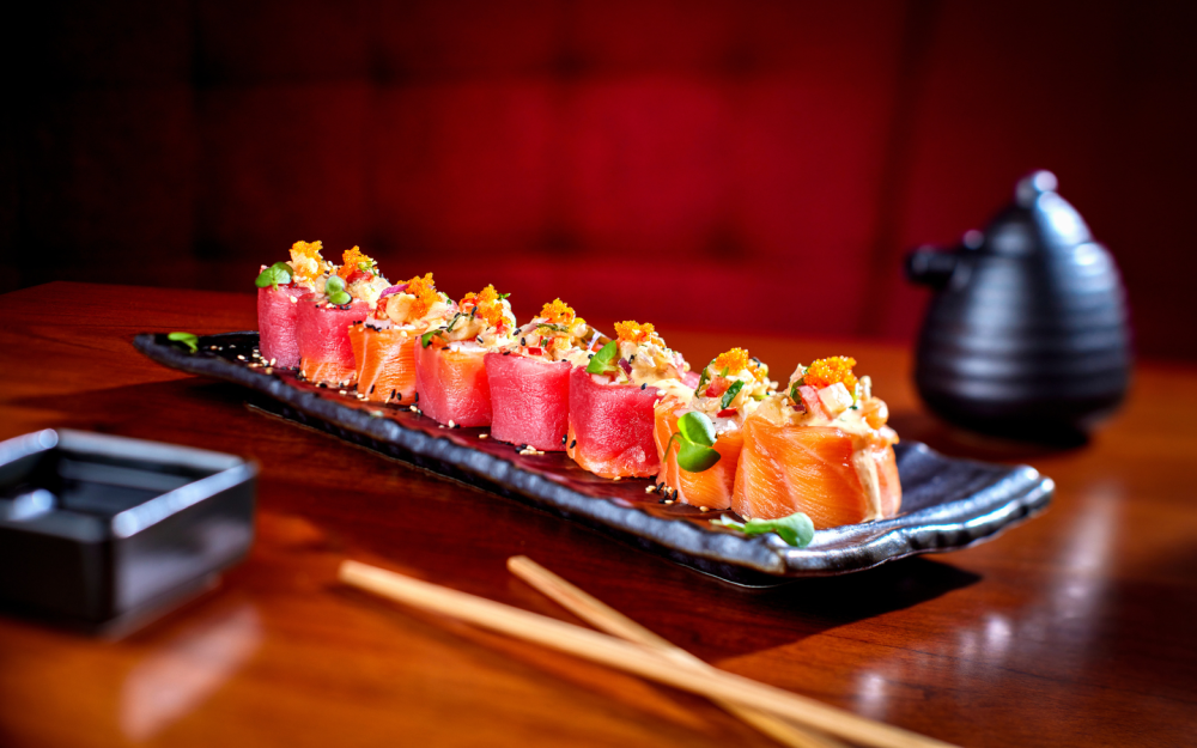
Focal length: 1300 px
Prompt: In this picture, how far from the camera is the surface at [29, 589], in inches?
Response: About 10.2 in.

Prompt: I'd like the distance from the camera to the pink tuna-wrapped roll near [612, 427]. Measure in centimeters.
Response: Close to 39.8 cm.

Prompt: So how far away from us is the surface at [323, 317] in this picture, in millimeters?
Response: 459 mm.

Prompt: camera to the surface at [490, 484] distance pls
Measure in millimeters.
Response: I'd estimate 381 mm.

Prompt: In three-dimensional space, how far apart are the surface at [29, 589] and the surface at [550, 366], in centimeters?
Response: Close to 19.3 cm.

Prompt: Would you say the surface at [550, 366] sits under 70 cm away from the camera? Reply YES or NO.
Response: YES

